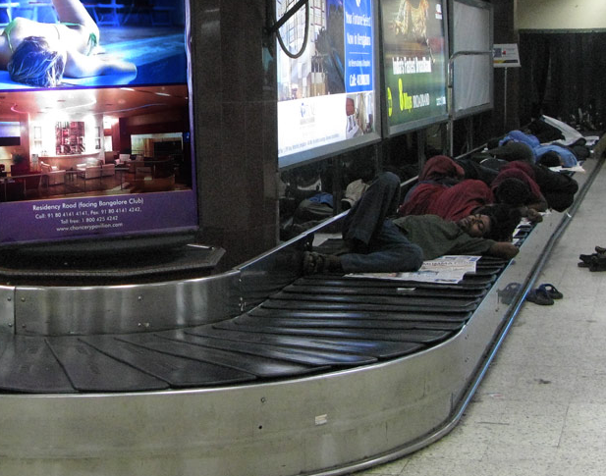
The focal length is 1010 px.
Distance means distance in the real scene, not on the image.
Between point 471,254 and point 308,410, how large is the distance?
2.67 metres

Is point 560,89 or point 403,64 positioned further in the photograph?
point 560,89

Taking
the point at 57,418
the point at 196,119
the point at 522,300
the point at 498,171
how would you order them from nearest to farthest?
the point at 57,418 → the point at 196,119 → the point at 522,300 → the point at 498,171

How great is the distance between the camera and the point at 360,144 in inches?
285

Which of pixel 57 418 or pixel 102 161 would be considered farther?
pixel 102 161

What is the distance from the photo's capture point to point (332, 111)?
6.56 meters

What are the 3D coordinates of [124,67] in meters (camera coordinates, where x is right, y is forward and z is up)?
(-0.74, 4.17, 0.71)

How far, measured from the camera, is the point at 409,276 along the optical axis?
16.6ft

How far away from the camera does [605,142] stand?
16223 mm

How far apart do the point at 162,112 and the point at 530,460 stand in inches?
81.8

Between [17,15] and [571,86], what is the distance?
14664 mm

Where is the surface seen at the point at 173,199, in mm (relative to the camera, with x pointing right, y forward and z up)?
(-571, 4432, 169)

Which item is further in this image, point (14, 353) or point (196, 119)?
point (196, 119)

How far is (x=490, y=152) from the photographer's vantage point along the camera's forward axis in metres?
10.9

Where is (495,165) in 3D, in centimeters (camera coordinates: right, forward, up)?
(173, 910, 65)

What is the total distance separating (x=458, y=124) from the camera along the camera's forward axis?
1246 cm

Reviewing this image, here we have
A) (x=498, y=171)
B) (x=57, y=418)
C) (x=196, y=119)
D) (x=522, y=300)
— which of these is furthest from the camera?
(x=498, y=171)

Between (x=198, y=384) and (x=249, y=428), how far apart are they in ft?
0.71

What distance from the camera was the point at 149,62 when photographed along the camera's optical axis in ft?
13.9

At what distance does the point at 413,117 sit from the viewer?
30.4 feet

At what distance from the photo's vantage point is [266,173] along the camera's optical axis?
510cm

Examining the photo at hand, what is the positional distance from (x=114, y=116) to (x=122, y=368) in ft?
3.97

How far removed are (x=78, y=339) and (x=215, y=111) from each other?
1.45m
